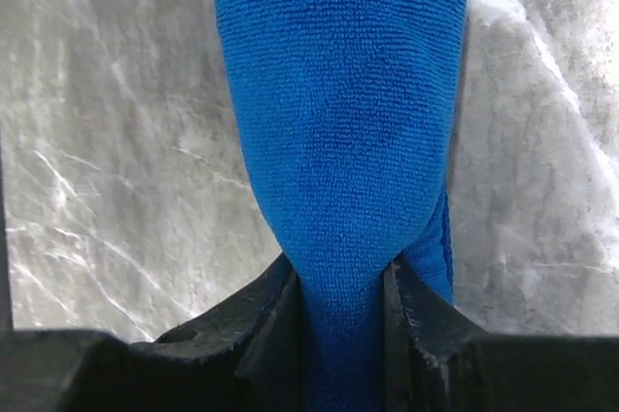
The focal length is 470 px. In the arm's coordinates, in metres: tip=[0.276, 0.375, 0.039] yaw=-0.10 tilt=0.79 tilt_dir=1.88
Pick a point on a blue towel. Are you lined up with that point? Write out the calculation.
Blue towel: pixel (341, 15)
Where the gripper would land if lowered straight down: (377, 231)
Offset right in the picture ≈ 0.016 m, ignoring height (the point only appears left of the landing spot because of the viewpoint)
Offset up in the picture ≈ 0.064 m
Picture right, in the arm's axes = (cos(yaw), sin(yaw)) = (cos(-0.10), sin(-0.10)) = (0.995, -0.100)
Picture up, in the arm's axes = (-sin(yaw), cos(yaw)) = (0.100, 0.995)
Move = offset right * picture right + offset up * picture up = 0.016 * (0.995, -0.100) + 0.064 * (0.100, 0.995) = (0.022, 0.062) m
Target = tip + move = (0.276, 0.375) + (0.022, 0.062) = (0.298, 0.437) m
Length of the move = sqrt(0.022^2 + 0.062^2) = 0.066 m
Lined up (within 0.02 m)? 0.066 >= 0.02, so no
